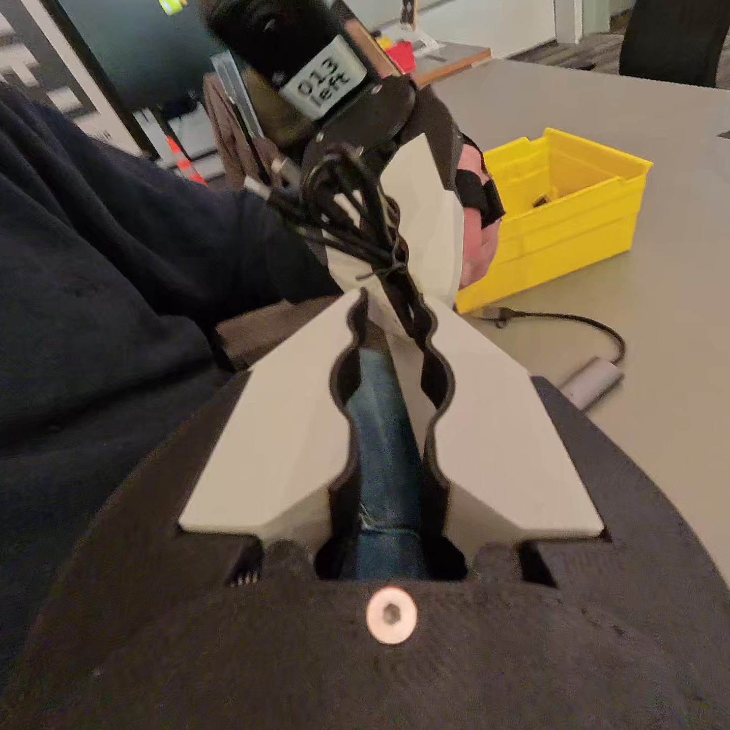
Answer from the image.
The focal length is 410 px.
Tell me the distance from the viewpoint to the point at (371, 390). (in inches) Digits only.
18.5
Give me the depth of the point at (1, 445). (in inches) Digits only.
8.8
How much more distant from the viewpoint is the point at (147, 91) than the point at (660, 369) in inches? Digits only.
108.5
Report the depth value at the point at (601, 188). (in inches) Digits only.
15.3
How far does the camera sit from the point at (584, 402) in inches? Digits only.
12.9
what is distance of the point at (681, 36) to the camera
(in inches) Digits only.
38.0
